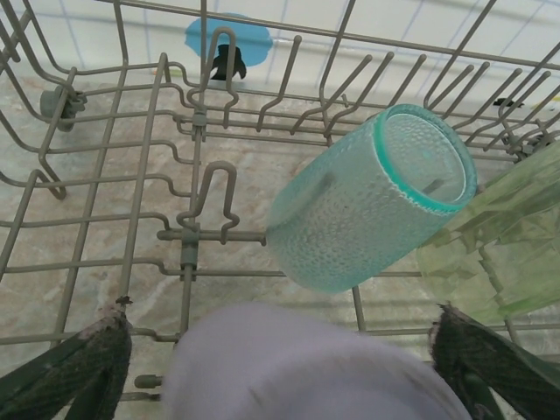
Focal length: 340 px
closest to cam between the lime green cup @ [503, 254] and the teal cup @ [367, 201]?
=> The teal cup is nearer the lens.
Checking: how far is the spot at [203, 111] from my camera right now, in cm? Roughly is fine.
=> 28 centimeters.
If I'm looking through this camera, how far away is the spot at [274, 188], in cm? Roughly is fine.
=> The camera is 30 centimeters from the spot at [274, 188].
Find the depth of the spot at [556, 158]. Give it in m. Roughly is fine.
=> The spot at [556, 158] sits about 0.15 meters away.
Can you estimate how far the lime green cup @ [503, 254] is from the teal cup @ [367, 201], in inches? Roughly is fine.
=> Best guess: 4 inches.
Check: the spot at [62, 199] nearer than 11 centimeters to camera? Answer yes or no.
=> no
